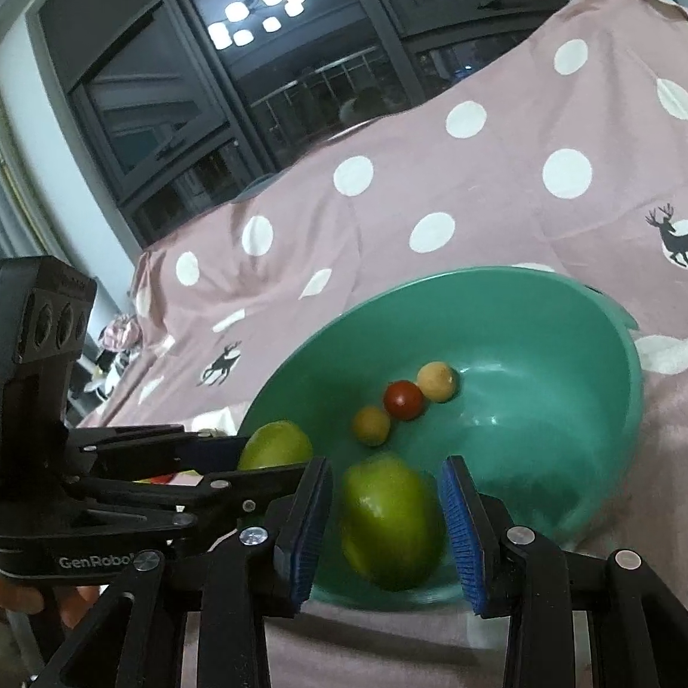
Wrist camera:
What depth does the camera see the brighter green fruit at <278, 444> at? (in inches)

approximately 6.1 inches

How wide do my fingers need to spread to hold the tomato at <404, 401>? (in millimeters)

approximately 29 millimeters

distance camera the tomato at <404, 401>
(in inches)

approximately 10.0 inches

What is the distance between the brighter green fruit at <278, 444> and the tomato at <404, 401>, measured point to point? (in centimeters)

approximately 11.5 centimeters

